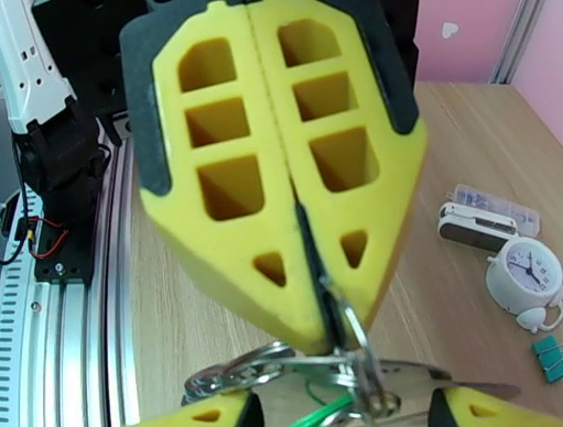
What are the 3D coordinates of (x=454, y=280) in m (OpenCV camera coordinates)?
(0.194, 0.078, 0.499)

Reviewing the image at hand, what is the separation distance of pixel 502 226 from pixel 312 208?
0.522 m

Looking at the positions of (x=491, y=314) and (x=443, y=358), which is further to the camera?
(x=491, y=314)

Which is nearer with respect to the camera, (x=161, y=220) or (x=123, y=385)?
(x=161, y=220)

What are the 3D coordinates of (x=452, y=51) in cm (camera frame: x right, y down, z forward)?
(32.3, -31.0, 80.6)

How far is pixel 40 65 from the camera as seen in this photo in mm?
360

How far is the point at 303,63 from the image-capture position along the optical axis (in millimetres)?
89

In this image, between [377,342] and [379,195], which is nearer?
[379,195]

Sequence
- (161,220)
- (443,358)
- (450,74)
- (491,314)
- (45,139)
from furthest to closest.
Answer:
(450,74)
(491,314)
(443,358)
(45,139)
(161,220)

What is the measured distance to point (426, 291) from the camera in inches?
19.11

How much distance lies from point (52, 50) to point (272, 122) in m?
0.063

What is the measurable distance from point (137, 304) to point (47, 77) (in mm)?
235

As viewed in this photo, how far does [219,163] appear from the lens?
0.252 ft

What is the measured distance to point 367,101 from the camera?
78 mm

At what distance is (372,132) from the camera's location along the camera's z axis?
0.077m

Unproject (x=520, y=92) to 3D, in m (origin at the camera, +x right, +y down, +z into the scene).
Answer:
(0.466, -0.234, 0.800)

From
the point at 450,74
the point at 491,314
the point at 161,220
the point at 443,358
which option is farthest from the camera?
the point at 450,74

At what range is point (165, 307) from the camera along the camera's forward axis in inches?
17.48

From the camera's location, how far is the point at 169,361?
1.333 ft

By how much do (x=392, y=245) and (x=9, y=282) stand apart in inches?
19.19

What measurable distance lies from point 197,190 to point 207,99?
0.016 metres

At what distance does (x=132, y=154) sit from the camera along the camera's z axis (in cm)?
58.0

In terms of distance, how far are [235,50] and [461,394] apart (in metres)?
0.079
